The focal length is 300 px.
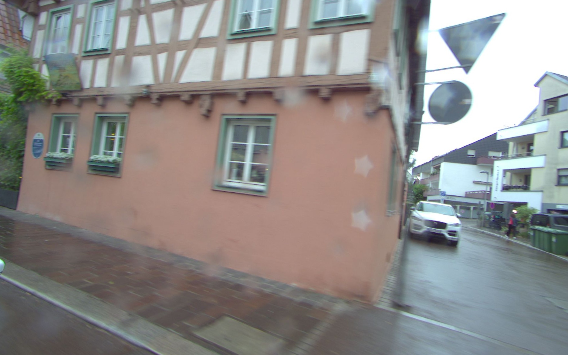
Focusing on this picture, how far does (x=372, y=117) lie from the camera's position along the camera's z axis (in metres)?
4.36

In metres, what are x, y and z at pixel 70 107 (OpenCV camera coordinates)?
(-5.06, -1.58, 7.17)

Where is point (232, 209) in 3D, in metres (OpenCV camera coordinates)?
(-0.89, 0.52, 5.13)

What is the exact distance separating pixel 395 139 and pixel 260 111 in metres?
2.52

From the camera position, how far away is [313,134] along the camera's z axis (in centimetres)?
465

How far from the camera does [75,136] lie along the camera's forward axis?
6933 millimetres

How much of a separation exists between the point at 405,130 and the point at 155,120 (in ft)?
23.3

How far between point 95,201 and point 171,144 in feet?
7.85

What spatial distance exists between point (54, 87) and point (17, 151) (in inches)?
94.5

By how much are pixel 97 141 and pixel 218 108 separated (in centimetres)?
338

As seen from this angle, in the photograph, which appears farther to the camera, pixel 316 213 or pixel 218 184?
pixel 218 184

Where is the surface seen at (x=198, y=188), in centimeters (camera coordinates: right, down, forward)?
(-155, 19, 545)

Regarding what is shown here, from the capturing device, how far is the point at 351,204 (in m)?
4.36

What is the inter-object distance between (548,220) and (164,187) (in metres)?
22.6

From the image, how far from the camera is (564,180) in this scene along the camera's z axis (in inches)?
897

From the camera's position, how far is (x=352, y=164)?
4415 mm

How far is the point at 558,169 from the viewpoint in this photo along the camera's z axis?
2298 centimetres

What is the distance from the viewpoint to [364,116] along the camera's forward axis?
4.43m

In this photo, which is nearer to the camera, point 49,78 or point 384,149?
point 384,149

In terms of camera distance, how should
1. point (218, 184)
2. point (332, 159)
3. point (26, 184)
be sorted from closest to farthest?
1. point (332, 159)
2. point (218, 184)
3. point (26, 184)

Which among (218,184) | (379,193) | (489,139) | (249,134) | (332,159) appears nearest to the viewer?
(379,193)

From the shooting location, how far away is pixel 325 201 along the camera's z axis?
4524mm
